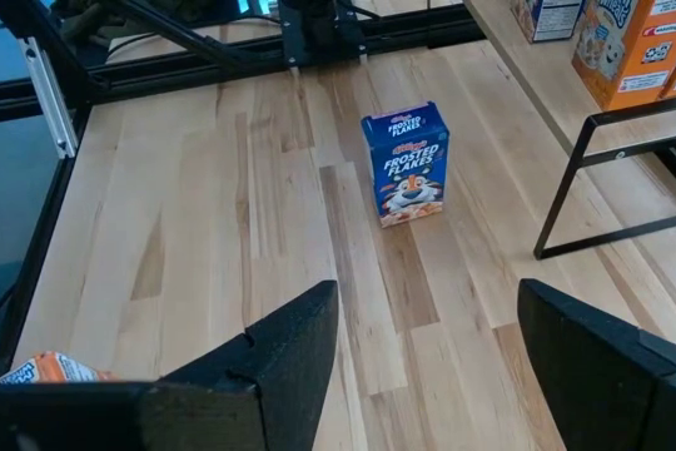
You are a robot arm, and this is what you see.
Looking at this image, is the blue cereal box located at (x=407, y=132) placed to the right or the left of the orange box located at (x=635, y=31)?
Left
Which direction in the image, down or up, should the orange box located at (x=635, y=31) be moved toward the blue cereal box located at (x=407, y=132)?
Down
